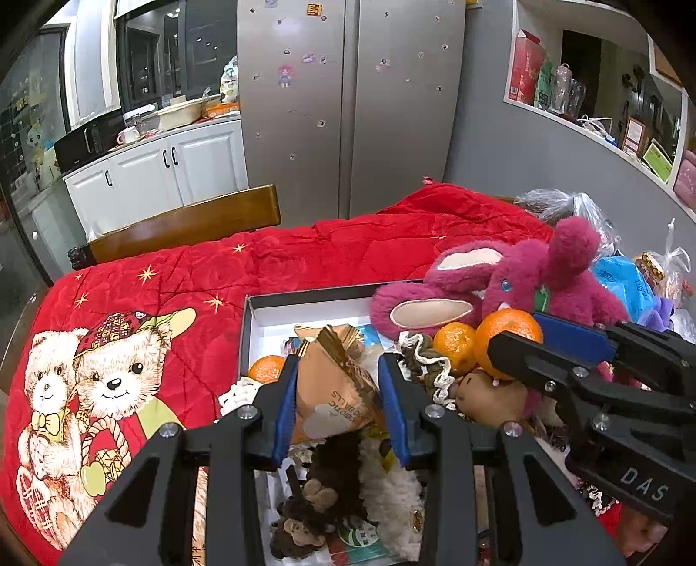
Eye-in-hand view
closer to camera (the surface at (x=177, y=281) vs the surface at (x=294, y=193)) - the surface at (x=177, y=281)
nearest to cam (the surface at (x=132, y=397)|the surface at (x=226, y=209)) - the surface at (x=132, y=397)
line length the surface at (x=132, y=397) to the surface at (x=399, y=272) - 30 centimeters
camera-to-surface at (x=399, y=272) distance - 30 centimeters
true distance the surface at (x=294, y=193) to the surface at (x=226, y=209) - 73 centimeters
